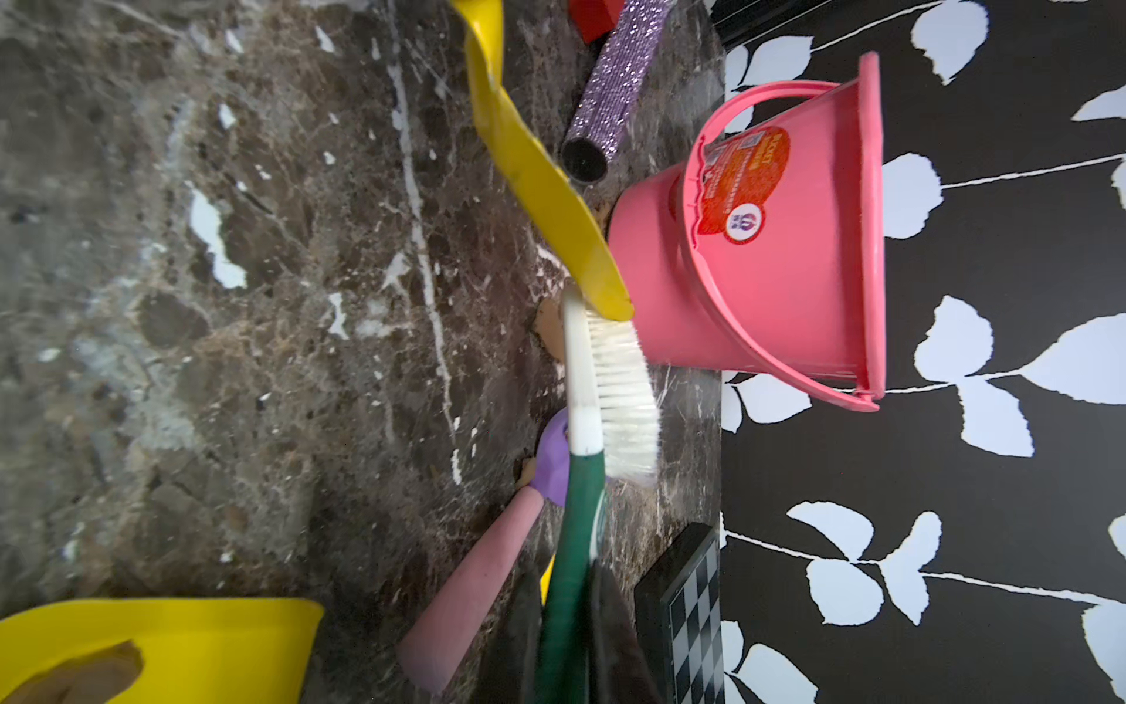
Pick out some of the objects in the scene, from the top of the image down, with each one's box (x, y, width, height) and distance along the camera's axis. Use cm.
- purple glitter tube: [561, 0, 115, 184]; 26.4 cm
- pink bucket: [609, 53, 277, 358]; 23.4 cm
- black checkered box: [635, 523, 89, 181]; 36.5 cm

